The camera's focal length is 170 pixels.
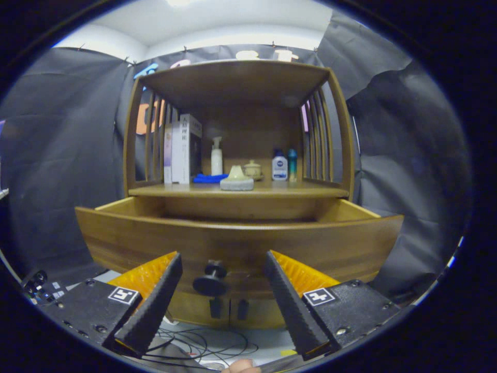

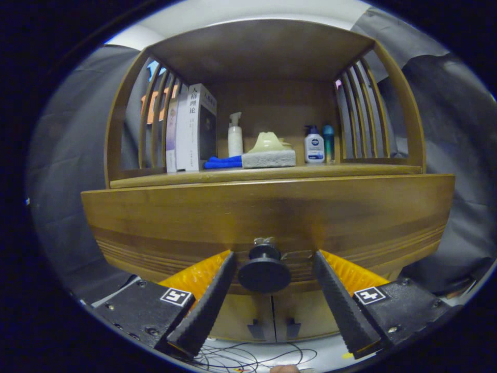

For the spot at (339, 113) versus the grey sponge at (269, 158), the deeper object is the spot at (339, 113).
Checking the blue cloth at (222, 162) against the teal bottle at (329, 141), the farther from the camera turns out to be the teal bottle.
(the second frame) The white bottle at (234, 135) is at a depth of 48 cm.
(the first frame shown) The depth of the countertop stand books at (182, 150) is 51 cm.
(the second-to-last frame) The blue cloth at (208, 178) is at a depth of 54 cm.
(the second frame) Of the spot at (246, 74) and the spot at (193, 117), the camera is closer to the spot at (193, 117).
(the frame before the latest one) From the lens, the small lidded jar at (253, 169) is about 60 cm away.
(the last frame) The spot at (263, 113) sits 51 cm from the camera.
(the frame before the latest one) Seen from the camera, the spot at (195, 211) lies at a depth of 46 cm.
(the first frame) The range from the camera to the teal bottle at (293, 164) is 66 cm.
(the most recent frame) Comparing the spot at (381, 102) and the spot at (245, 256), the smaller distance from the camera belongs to the spot at (245, 256).
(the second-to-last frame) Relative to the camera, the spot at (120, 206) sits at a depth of 28 cm.
